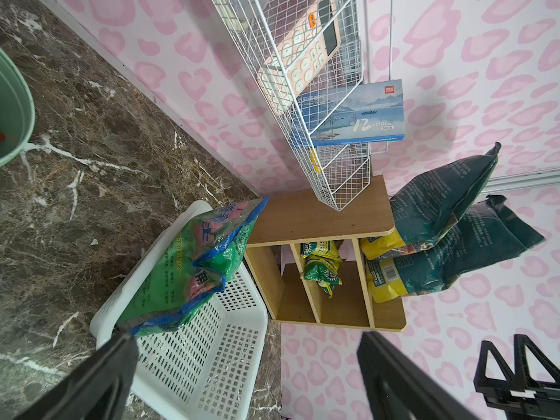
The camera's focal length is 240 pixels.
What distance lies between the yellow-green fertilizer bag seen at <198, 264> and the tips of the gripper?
20.4 cm
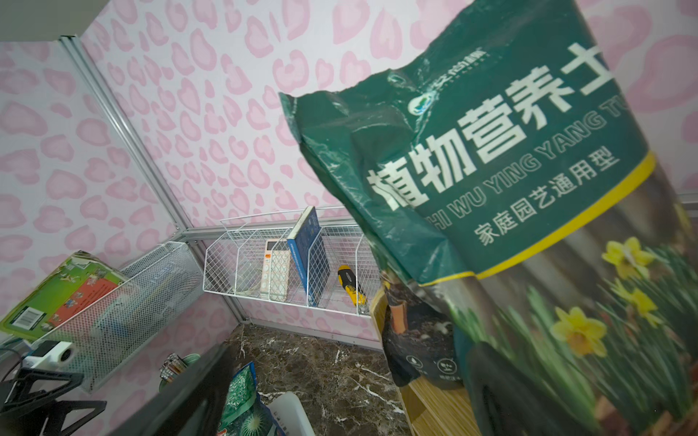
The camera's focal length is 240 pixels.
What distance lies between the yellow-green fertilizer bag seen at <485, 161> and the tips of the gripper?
13.4 cm
